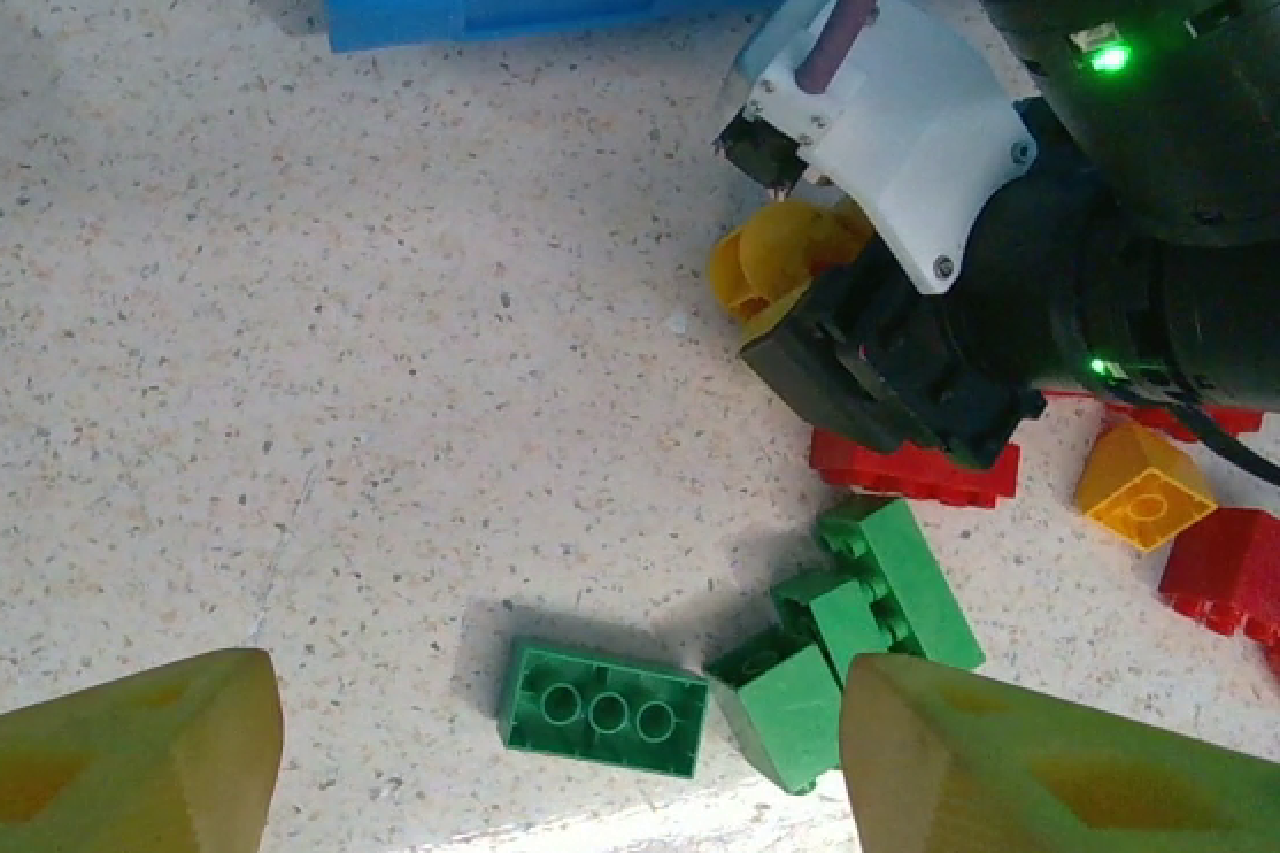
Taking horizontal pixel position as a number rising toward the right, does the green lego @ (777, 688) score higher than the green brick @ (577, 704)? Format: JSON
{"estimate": "yes"}
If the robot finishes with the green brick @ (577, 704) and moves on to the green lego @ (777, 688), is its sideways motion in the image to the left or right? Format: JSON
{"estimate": "right"}
